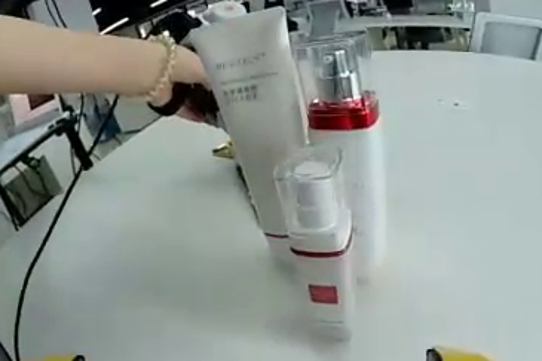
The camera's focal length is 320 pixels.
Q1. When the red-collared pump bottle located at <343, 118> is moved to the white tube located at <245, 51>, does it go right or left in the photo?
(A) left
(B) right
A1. A

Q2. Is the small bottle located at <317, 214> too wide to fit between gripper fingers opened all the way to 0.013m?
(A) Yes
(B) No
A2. A

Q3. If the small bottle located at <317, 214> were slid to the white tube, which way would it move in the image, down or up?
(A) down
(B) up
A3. B

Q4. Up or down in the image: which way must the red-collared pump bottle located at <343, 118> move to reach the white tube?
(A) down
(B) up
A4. B

